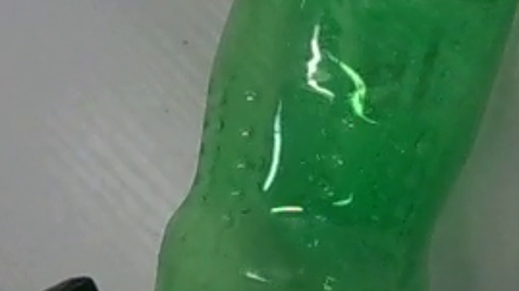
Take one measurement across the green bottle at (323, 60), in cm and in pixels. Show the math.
Actual span ≈ 6.0 cm
Endpoints: (225, 31), (483, 109)
Apparent span = √((483 - 225)² + (109 - 31)²) = 270 px
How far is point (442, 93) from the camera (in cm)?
16.2
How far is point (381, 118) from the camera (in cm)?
15.4
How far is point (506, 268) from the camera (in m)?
0.195
